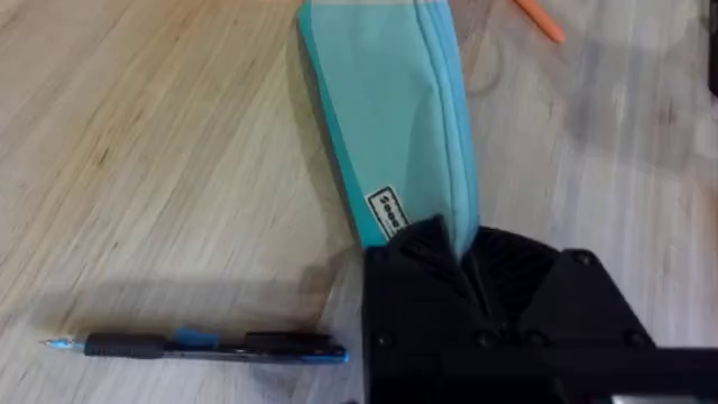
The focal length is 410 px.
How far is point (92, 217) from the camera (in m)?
0.218
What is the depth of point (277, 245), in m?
0.243
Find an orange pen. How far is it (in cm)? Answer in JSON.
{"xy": [550, 27], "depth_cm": 36.7}
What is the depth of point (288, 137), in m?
0.267
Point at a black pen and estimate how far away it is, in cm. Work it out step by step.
Pixel: (300, 348)
Endpoints: (43, 341), (344, 349)
Apparent size = √((344 - 43)² + (349 - 341)²) = 301 px
True size ≈ 14.8 cm
Depth = focal length · true size / apparent size = 410 · 14.8 / 301 = 20.2 cm
